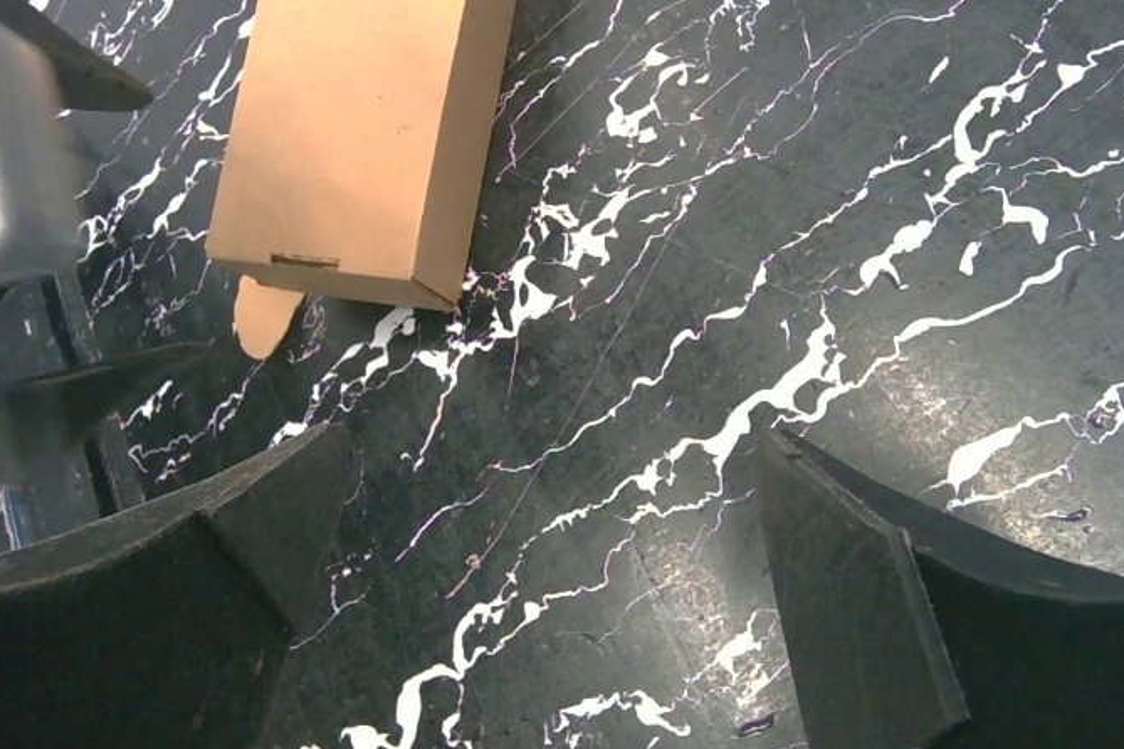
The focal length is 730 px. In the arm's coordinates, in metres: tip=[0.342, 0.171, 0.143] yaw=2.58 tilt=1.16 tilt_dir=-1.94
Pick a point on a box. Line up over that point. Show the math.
Box: at (367, 96)
Spot straight below the gripper: (702, 483)
Gap right in the image ≈ -0.112 m
Gap up in the image ≈ 0.152 m
Image right, in the arm's axes = (cos(yaw), sin(yaw)) = (cos(2.58), sin(2.58)) = (-0.846, 0.533)
Image up, in the arm's axes = (-sin(yaw), cos(yaw)) = (-0.533, -0.846)
Move = gap right × image right + gap up × image up = -0.112 × (-0.846, 0.533) + 0.152 × (-0.533, -0.846) = (0.014, -0.188) m
Goal = tip + move = (0.342, 0.171) + (0.014, -0.188) = (0.356, -0.017) m
Length of the move = √(0.014² + (-0.188)²) = 0.189 m
Lined up to begin with (within 0.02 m)? 0.189 ≥ 0.02, so no
